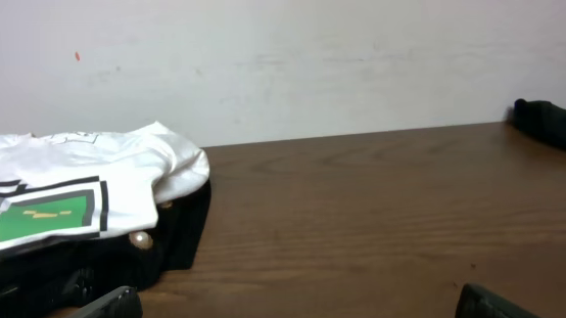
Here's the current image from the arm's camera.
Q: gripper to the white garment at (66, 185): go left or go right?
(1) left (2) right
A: (1) left
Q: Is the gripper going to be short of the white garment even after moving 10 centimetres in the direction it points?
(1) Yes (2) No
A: (1) Yes
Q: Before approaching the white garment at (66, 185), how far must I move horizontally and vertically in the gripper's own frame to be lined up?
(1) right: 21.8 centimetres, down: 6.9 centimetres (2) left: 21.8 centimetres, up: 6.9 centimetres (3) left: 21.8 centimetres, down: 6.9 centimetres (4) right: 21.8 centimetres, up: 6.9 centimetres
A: (3) left: 21.8 centimetres, down: 6.9 centimetres
